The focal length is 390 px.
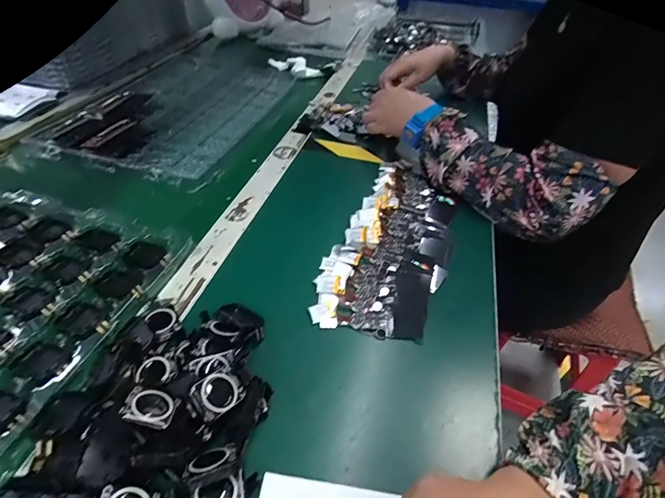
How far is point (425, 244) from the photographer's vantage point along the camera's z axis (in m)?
0.453

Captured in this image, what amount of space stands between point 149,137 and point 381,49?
68.5cm

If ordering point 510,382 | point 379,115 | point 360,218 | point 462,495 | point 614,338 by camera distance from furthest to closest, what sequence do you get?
1. point 510,382
2. point 614,338
3. point 379,115
4. point 360,218
5. point 462,495

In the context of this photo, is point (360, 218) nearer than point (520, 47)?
Yes

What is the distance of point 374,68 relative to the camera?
970 millimetres

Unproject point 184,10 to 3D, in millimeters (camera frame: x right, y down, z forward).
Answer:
(-395, -635, 1033)

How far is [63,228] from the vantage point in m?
0.460

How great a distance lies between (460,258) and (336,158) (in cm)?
25.2

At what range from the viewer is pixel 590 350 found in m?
0.748

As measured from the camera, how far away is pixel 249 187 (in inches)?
21.99

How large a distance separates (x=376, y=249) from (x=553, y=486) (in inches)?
10.77

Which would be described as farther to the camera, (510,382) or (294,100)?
(510,382)

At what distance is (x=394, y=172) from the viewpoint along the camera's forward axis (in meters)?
0.589

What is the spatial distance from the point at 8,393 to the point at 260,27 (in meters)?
1.160

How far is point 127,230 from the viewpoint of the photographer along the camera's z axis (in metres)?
0.460

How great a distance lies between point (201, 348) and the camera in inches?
13.31

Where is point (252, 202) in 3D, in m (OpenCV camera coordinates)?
(-0.108, -0.062, 0.524)

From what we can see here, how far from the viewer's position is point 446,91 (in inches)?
33.03

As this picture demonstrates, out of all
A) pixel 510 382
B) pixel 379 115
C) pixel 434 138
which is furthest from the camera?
pixel 510 382

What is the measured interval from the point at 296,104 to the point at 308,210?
13.99 inches

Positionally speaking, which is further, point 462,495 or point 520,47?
point 520,47

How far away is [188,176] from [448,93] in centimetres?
58.4

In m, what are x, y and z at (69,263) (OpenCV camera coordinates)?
(-0.285, 0.016, 0.420)
